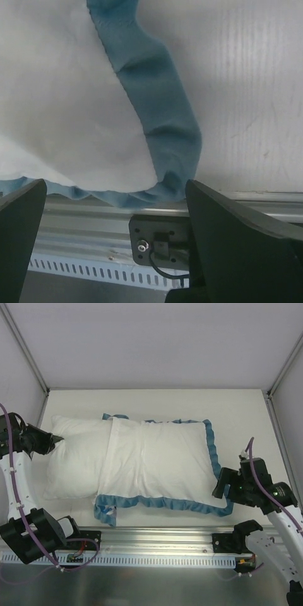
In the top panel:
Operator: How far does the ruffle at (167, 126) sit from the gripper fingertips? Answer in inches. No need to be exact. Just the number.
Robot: 3
